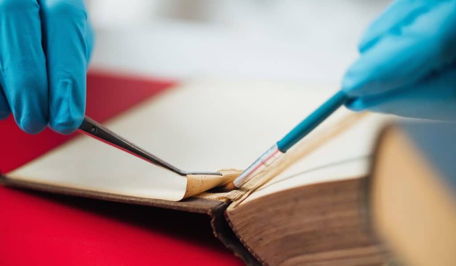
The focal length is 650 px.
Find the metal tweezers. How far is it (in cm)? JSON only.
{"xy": [130, 146], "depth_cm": 29.6}
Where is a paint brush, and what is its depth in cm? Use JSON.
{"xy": [288, 140], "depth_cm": 29.7}
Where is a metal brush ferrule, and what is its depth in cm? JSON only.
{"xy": [258, 165], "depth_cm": 29.4}
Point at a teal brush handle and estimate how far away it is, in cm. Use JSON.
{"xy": [311, 121], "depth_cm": 29.8}
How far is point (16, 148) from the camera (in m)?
0.370
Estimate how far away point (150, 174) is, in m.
0.320
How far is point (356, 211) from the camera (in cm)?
28.1
